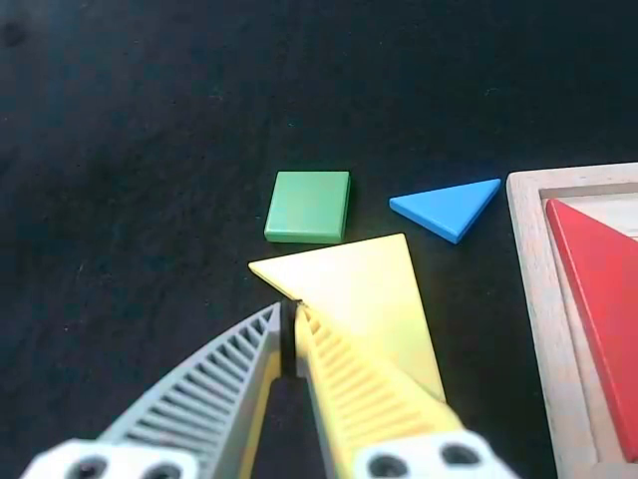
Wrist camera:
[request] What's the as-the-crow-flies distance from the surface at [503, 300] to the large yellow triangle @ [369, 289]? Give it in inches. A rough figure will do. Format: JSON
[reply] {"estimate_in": 2}
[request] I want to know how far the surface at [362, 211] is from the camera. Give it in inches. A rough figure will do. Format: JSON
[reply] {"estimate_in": 8}
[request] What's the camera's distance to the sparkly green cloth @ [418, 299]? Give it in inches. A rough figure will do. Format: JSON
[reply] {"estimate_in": null}
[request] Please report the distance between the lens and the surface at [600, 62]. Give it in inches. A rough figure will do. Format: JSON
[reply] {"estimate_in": 8}
